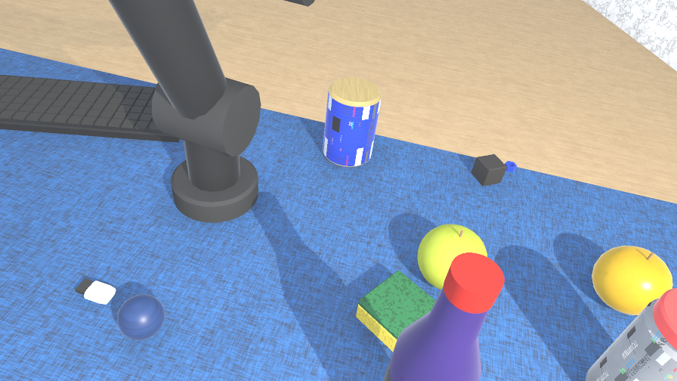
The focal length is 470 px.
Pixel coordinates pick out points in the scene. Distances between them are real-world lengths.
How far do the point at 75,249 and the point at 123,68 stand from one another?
95.13 inches

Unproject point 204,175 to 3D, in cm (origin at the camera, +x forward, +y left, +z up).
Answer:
(55.9, 15.9, 1.8)

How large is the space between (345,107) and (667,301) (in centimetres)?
40.5

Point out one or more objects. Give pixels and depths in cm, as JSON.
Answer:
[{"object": "block", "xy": [489, 169], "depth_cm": 67.0}, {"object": "plug", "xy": [96, 291], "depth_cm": 48.3}, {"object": "can", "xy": [350, 121], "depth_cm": 63.6}, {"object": "ball", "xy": [140, 317], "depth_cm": 43.7}]

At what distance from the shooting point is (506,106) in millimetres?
2750

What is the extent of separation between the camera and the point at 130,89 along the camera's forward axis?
76.5 centimetres

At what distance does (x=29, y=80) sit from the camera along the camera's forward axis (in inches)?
29.56

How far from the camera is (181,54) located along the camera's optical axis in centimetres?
41.8

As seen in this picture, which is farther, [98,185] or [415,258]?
[98,185]

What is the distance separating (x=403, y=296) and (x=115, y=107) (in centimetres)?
52.1

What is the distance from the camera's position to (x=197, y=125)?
1.638 feet

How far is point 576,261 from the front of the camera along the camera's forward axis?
1.960 feet

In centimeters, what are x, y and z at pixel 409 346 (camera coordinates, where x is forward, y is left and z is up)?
(31.0, -4.7, -10.2)

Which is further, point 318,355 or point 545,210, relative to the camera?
point 545,210

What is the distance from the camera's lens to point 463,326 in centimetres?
27.4

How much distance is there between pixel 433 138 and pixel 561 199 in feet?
5.805

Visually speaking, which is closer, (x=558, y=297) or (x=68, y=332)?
(x=68, y=332)

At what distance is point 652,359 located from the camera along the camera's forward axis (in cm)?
38.3
